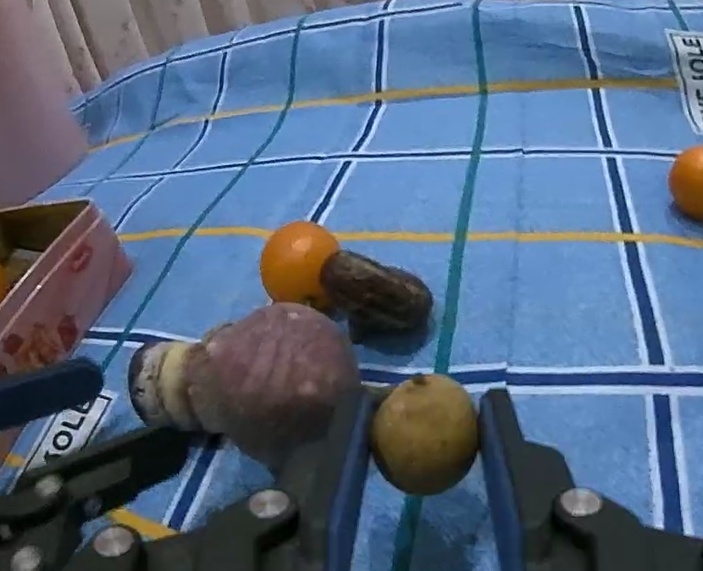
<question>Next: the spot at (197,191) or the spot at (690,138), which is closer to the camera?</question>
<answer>Should be the spot at (690,138).</answer>
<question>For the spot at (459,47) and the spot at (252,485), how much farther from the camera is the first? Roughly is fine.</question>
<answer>About 0.18 m.</answer>
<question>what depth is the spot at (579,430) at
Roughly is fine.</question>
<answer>About 0.14 m from the camera.</answer>
